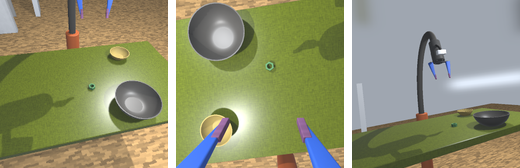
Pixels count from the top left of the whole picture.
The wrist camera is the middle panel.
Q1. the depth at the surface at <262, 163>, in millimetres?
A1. 1171 mm

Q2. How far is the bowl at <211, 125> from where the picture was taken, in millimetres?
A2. 399 mm

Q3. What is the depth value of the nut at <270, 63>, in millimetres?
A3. 362 mm

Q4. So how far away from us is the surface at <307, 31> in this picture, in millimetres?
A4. 358 mm

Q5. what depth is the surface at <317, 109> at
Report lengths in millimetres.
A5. 362 mm

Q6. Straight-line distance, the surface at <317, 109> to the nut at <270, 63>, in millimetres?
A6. 220 mm

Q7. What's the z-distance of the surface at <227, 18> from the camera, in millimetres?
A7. 370 mm

